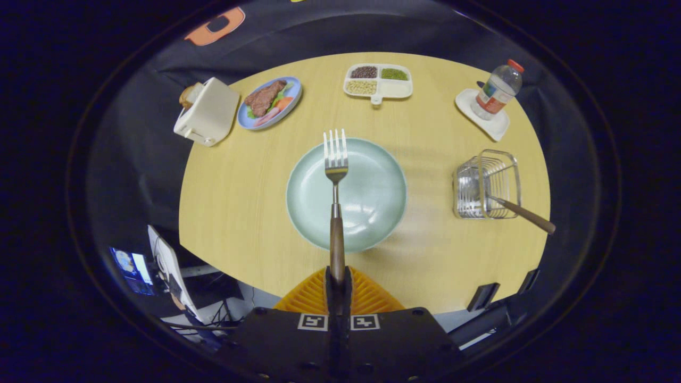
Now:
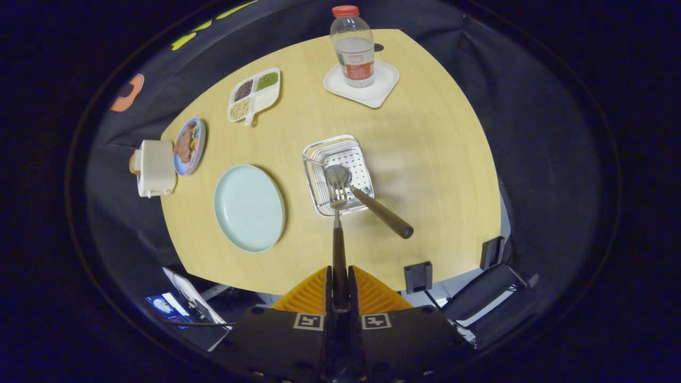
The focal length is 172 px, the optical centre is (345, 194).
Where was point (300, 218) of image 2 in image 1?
[412, 218]
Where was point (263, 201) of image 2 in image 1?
[372, 188]
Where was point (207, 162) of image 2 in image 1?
[290, 125]
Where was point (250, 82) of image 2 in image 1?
[372, 68]
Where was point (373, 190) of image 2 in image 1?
[484, 207]
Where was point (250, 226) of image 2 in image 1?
hidden
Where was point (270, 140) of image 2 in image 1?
[397, 129]
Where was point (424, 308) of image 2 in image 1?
on the gripper
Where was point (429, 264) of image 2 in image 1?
[494, 282]
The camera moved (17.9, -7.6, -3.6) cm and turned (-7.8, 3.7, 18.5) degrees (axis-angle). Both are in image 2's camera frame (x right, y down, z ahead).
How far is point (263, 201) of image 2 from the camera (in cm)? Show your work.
Match in image 1: (372, 188)
Lens distortion: too large to triangulate
Estimated depth ≈ 31.7 cm
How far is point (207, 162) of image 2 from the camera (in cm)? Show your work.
Match in image 1: (290, 125)
Lens distortion: too large to triangulate
Estimated depth ≈ 35.6 cm
